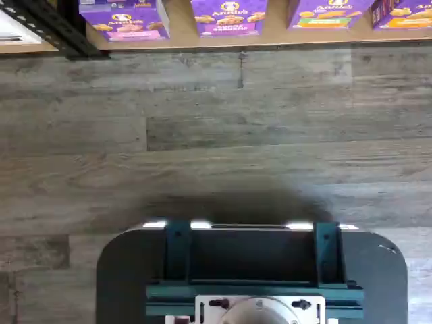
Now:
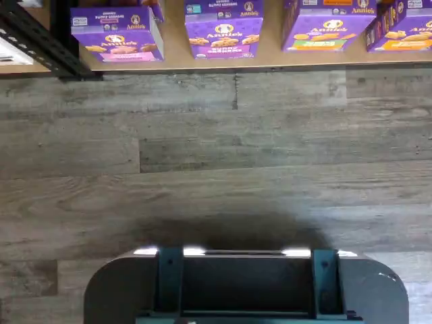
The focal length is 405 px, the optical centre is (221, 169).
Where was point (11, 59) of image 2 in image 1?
[20, 38]
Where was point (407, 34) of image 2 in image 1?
[412, 12]
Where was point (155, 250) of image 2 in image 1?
[164, 223]
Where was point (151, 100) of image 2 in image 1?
[157, 79]
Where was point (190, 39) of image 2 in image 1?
[196, 17]
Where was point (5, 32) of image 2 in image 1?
[14, 11]
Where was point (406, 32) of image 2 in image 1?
[412, 9]
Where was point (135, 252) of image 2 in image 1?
[144, 225]
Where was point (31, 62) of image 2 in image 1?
[39, 41]
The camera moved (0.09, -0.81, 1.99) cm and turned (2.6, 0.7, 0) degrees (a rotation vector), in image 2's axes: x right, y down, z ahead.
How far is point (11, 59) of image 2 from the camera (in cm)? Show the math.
In image 1: (20, 38)
Lens distortion: small
With the camera's turn undone = (20, 38) rotated by (-2.6, -0.7, 0) degrees = (17, 57)
Shift in x = 17 − 11 = 6 px, too small to triangulate
Depth ≈ 86.9 cm
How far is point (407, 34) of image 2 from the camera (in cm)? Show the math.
In image 1: (412, 12)
Lens distortion: small
With the camera's turn undone = (412, 12) rotated by (-2.6, -0.7, 0) degrees = (403, 34)
Shift in x = 403 − 407 = -4 px, too small to triangulate
Depth ≈ 82.1 cm
